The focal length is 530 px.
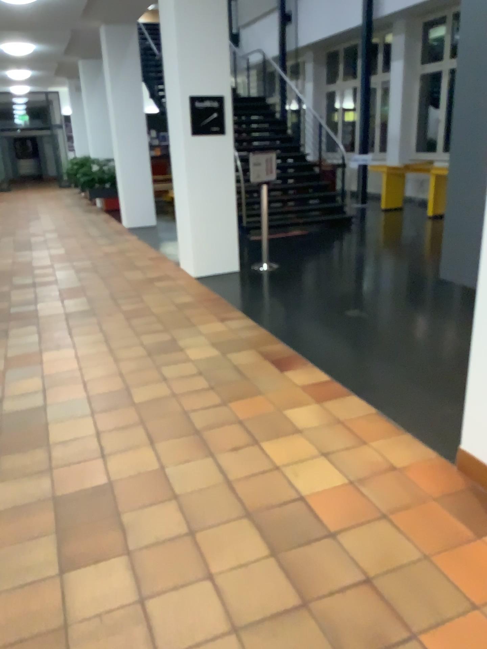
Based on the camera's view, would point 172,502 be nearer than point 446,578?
No

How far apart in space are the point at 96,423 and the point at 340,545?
5.23 feet

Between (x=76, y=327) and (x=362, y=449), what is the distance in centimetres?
290

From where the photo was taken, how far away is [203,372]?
143 inches

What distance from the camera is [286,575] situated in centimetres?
189

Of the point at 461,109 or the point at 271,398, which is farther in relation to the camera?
the point at 271,398

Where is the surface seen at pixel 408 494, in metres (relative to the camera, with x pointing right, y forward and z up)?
(0.72, 2.29, -0.76)

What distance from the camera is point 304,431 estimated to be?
2842mm

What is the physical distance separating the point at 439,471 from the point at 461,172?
1328 mm

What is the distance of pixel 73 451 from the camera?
108 inches

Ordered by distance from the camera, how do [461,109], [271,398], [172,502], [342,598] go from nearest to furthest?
1. [342,598]
2. [461,109]
3. [172,502]
4. [271,398]

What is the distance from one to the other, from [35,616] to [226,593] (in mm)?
643

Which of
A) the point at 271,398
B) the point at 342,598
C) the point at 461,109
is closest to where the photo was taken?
the point at 342,598

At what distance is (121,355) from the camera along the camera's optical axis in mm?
3996

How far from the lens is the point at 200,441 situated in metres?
2.80

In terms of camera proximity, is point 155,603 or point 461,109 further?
point 461,109

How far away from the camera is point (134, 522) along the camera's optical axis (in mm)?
2207

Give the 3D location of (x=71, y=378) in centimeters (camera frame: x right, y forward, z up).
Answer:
(-119, 367, -42)

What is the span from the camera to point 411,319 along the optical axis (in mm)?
4441

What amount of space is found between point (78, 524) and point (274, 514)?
81cm

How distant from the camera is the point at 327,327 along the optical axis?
438 centimetres

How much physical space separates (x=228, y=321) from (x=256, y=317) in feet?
0.93

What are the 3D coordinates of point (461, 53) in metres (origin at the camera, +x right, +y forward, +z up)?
(0.87, 2.11, 1.05)
